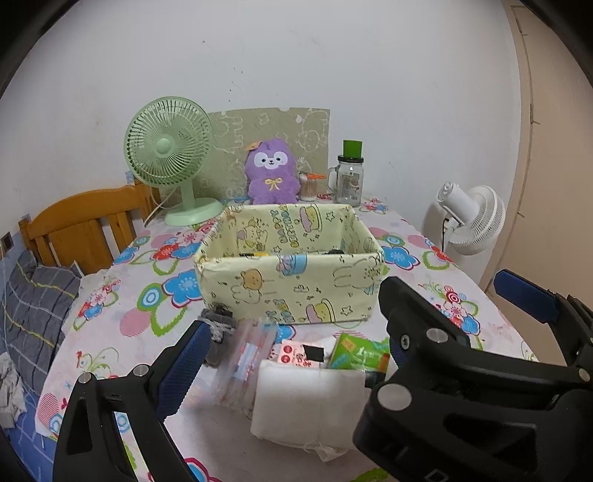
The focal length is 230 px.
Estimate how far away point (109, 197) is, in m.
0.553
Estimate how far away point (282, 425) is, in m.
0.141
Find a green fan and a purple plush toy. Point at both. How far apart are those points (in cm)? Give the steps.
Green fan: at (169, 148), depth ≈ 37.7 cm
Purple plush toy: at (272, 172), depth ≈ 55.6 cm
Difference across the image ≈ 20.2 cm
Depth difference = 55.6 - 37.7 = 17.9 cm
Distance = √(difference across the image² + depth difference²) = √(20.2² + 17.9²) = 27.0 cm
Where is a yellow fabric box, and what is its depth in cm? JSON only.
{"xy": [293, 282], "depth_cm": 22.3}
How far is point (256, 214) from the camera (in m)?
0.335
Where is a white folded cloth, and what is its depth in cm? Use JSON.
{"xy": [308, 404], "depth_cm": 14.8}
